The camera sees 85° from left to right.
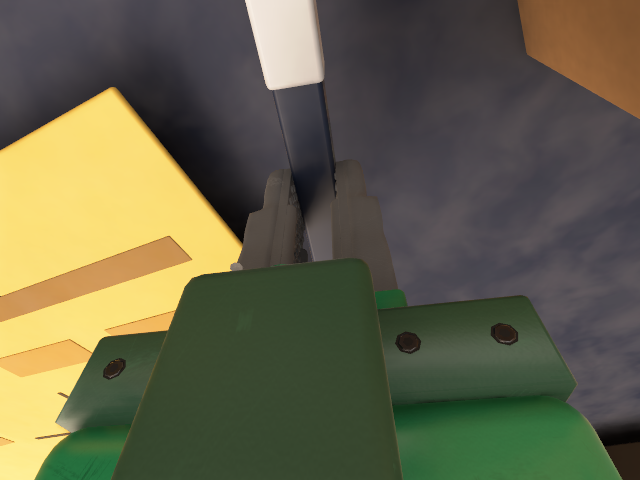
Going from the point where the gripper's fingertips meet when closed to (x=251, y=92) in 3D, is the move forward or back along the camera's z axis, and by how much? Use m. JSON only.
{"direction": "forward", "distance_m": 0.028}

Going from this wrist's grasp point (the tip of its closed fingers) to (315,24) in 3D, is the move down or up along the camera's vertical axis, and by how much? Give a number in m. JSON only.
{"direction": "up", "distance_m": 0.044}

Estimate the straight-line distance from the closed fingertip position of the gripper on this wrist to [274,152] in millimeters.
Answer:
65

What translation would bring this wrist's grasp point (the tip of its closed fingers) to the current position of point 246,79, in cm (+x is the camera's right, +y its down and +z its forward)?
(-3.7, -6.1, 2.4)

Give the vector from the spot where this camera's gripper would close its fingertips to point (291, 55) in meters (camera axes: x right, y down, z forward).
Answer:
(-0.008, -0.037, -0.045)

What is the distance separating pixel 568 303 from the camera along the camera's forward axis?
0.30 meters

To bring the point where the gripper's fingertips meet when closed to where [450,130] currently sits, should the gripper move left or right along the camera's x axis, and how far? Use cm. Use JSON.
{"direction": "right", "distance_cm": 7.5}

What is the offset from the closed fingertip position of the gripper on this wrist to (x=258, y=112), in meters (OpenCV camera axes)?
(-0.033, -0.048, 0.035)

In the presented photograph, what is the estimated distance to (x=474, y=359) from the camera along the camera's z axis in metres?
0.06

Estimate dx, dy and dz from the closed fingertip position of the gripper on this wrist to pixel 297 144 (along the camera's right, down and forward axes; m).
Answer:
(-0.008, -0.015, -0.023)

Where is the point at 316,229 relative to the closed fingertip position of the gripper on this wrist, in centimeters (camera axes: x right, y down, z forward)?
(-0.1, 1.7, 0.4)

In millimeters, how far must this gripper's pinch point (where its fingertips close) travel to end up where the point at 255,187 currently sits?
79

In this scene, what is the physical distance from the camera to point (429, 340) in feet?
0.22

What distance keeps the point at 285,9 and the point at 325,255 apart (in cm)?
10.3

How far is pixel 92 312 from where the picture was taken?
265 millimetres

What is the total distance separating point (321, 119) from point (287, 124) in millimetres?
13

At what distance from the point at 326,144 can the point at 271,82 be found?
0.097ft

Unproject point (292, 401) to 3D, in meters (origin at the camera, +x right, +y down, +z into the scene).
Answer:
(-0.003, 0.019, 0.040)

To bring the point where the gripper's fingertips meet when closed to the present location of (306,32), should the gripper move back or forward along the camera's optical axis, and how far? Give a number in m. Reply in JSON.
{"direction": "back", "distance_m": 0.050}

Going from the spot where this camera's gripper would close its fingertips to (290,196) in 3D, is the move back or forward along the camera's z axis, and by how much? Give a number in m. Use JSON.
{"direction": "back", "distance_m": 0.021}
